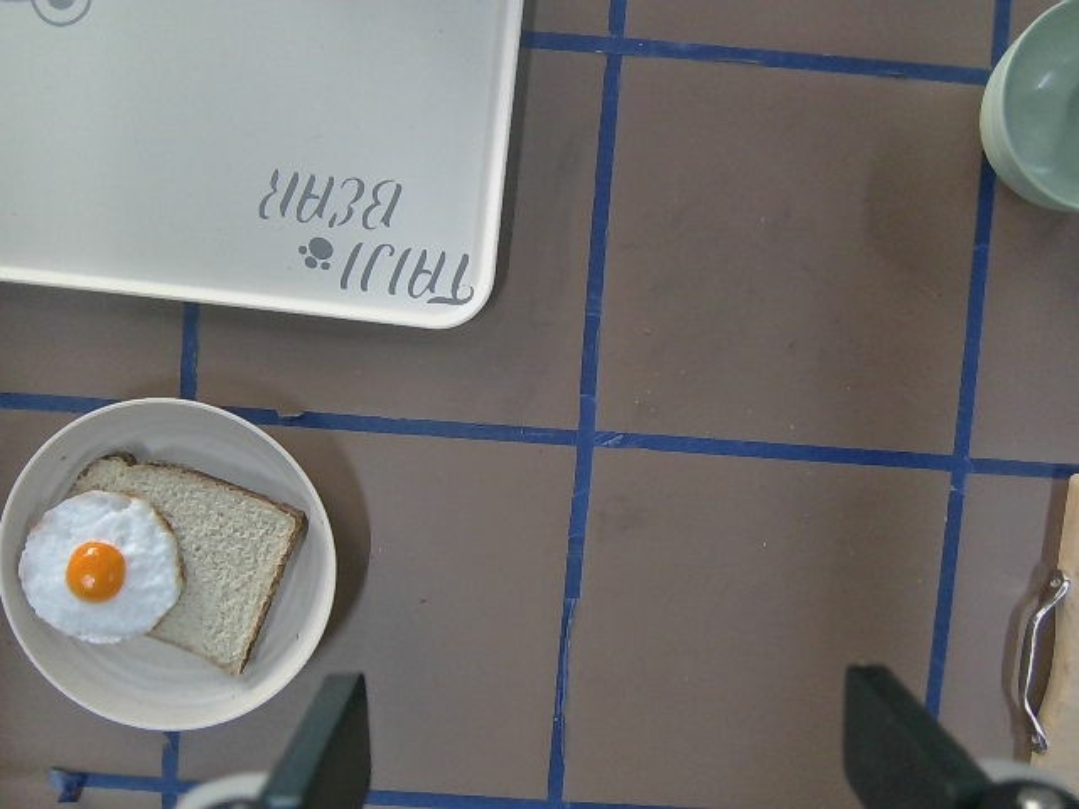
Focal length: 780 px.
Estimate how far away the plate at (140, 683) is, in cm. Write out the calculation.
Physical size ≈ 19.8 cm
Edge pixels: (167, 400), (167, 728)
Size in pixels = 728 − 400 = 328 px
Distance = focal length × physical size / size in pixels = 780 × 19.8 / 328 = 47.1 cm
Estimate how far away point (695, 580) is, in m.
0.492
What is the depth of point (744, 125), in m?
0.475
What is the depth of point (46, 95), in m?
0.464
